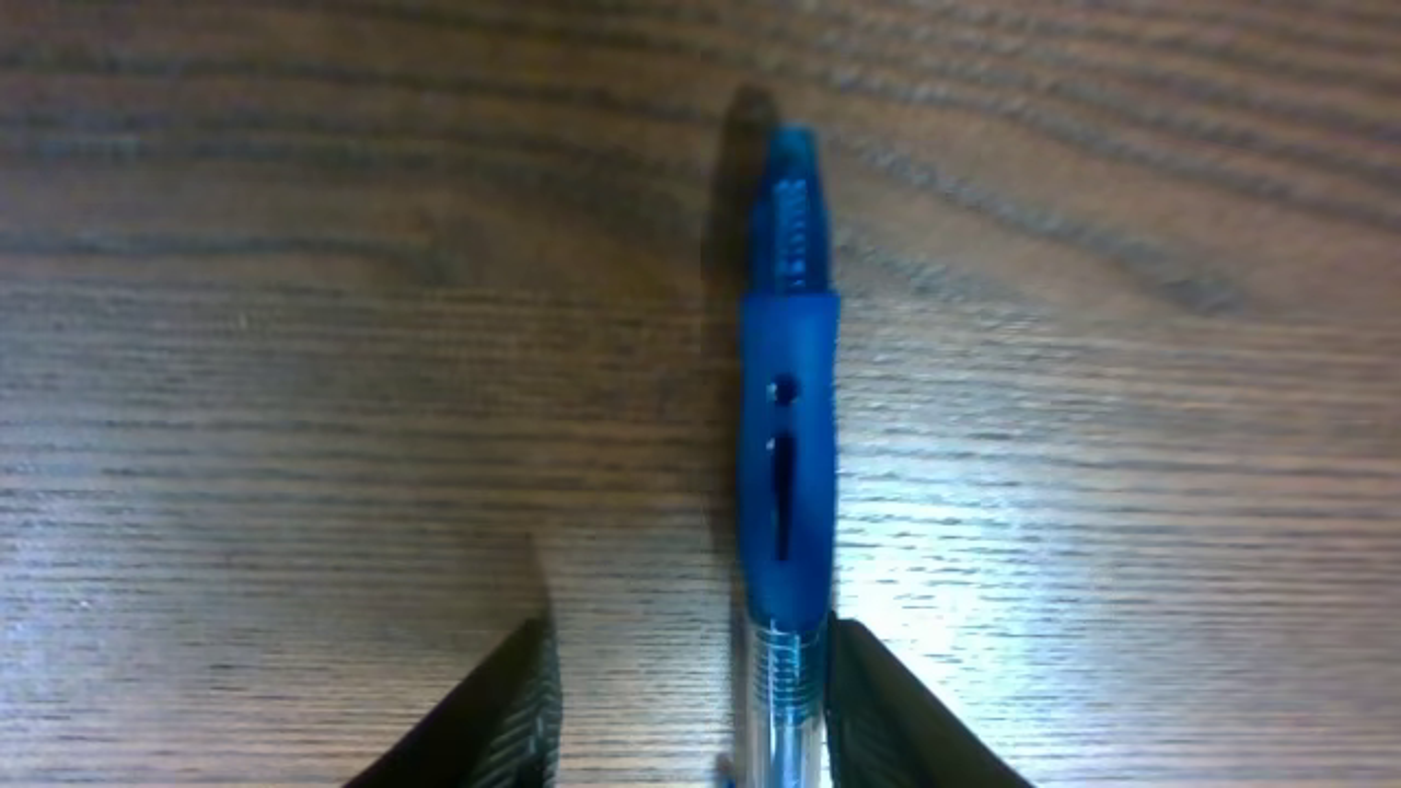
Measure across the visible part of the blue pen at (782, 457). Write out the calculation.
Real size ≈ 1.1 cm
Endpoints: (738, 457), (835, 458)
Apparent size = √((835 - 738)² + (458 - 457)²) = 97 px
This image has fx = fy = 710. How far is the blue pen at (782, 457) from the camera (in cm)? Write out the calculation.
Distance from the camera = focal length · real size / apparent size = 710 · 1.1 / 97 = 8.1 cm
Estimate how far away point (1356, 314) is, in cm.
9.2
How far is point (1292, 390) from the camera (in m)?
0.094
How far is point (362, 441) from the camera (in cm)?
8.7
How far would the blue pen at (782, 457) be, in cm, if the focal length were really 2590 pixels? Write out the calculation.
Distance from the camera = focal length · real size / apparent size = 2590 · 1.1 / 97 = 29.4 cm
